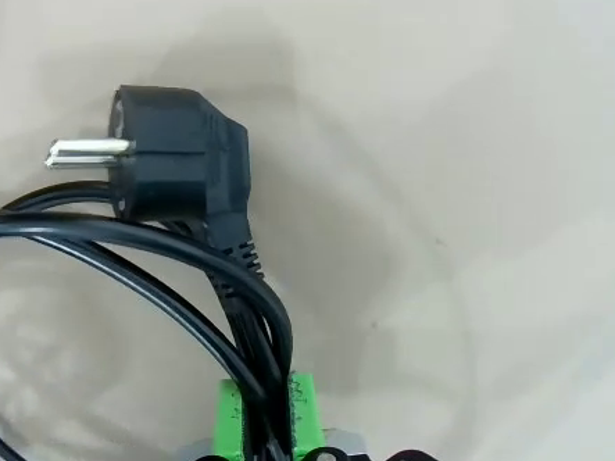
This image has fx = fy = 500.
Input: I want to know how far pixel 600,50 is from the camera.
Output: Looking through the camera, pixel 600,50 is about 16.0 cm away.
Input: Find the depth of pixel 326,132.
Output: The distance between the lens and pixel 326,132 is 15.7 cm.
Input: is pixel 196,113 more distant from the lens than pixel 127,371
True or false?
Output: False.
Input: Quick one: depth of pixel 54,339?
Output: The scene depth at pixel 54,339 is 16.4 cm.
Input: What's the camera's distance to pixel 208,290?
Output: The distance from the camera to pixel 208,290 comes out to 16.6 cm.
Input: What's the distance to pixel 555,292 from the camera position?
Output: In camera coordinates, pixel 555,292 has a depth of 18.6 cm.
